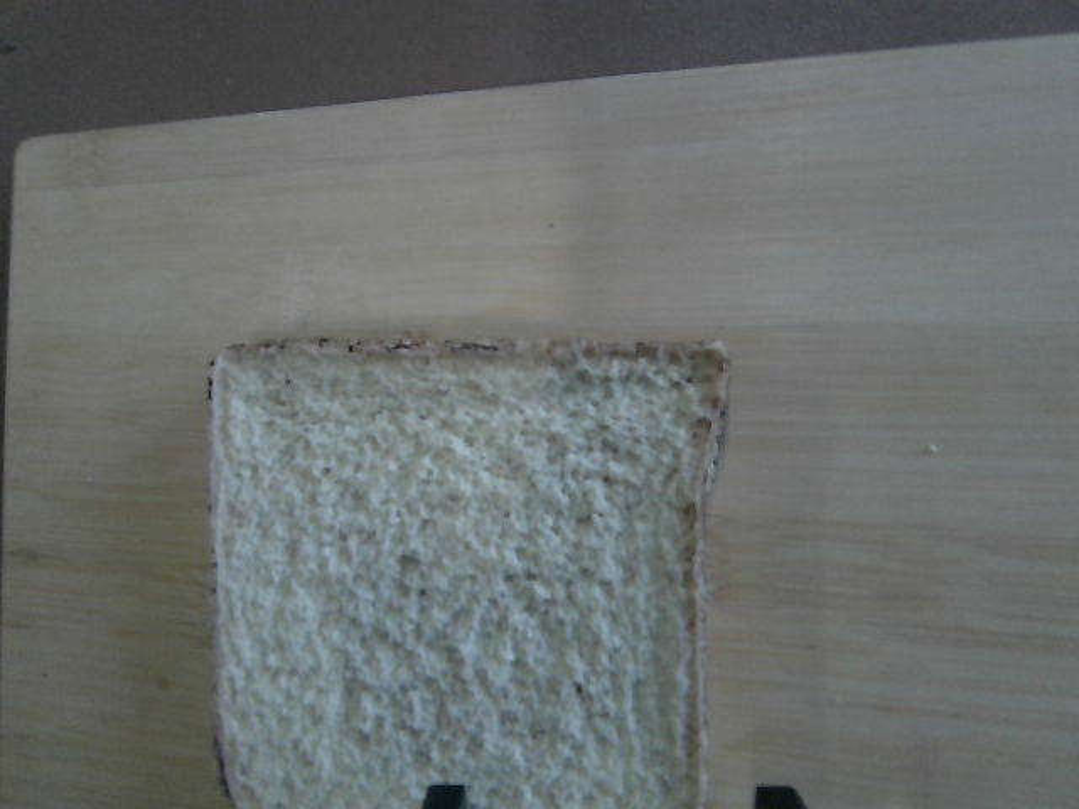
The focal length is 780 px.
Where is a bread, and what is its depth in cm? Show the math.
Position in the image: (459, 530)
Opposite edges: (216, 574), (700, 574)
Apparent size = 700 - 216 = 484 px
Real size ≈ 10.5 cm
Distance = focal length × real size / apparent size = 780 × 10.5 / 484 = 16.9 cm
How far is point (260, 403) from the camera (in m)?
0.171
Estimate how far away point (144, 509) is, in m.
0.198
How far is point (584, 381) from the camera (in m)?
0.158
